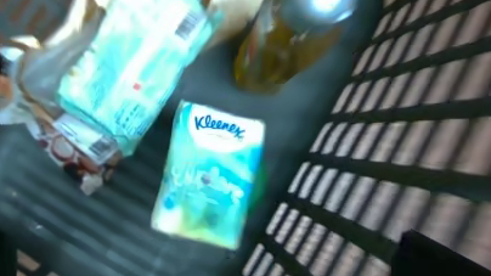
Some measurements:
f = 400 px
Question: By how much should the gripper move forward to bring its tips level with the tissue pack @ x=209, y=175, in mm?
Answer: Roughly 111 millimetres.

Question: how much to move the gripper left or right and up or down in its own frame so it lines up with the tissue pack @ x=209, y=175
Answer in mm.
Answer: 7 millimetres to the right / 58 millimetres down.

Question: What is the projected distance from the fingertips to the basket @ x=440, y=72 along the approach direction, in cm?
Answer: Roughly 12.8 centimetres.

